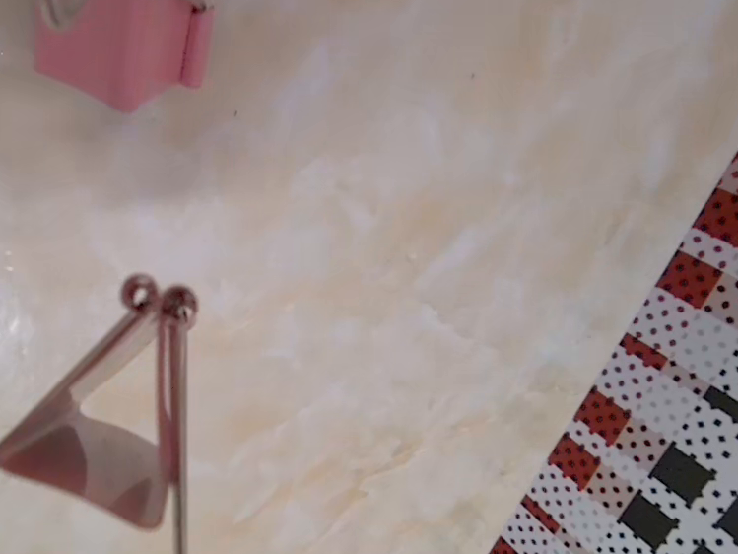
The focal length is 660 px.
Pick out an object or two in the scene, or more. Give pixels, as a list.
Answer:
- pink binder clip [103, 468]

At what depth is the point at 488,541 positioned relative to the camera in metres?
0.350

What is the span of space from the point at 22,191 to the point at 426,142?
0.107m

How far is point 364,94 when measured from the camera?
0.552 ft

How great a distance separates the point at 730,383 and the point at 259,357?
0.261m

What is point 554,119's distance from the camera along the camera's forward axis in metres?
0.220

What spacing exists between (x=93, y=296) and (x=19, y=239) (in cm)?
2.3

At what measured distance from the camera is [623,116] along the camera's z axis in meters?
0.241

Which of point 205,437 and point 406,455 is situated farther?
point 406,455

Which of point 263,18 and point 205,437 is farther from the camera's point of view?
point 205,437

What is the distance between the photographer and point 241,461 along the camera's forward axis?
20.4cm

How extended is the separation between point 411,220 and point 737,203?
22.3 cm

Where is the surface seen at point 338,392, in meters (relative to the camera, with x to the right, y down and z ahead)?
(-0.011, 0.035, 0.218)

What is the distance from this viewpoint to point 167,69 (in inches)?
4.61

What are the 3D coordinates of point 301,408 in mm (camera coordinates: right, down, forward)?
(-22, 39, 210)

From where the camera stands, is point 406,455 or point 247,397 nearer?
point 247,397

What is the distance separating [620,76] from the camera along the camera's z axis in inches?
9.03

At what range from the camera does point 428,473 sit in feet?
0.921
